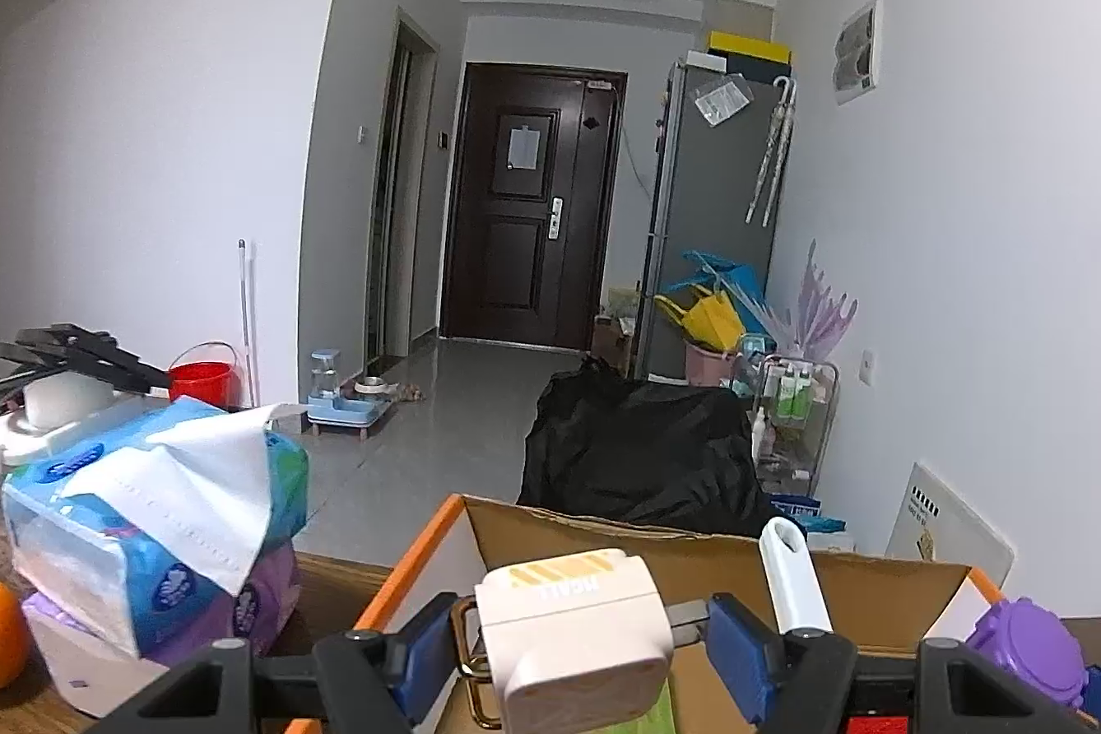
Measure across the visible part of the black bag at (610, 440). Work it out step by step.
Physical span ≈ 48.8 cm
Endpoints: (532, 429), (752, 462)
Apparent span = √((752 − 532)² + (462 − 429)²) = 222 px
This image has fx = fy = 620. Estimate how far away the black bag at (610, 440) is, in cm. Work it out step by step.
Depth = focal length × physical span ÷ apparent span = 620 × 48.8 ÷ 222 = 136.3 cm
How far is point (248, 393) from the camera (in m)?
2.40
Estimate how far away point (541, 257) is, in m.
4.31
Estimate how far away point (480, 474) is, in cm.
234.6
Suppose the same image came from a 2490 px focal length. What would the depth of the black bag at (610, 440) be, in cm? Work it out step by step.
Depth = focal length × physical span ÷ apparent span = 2490 × 48.8 ÷ 222 = 547.4 cm
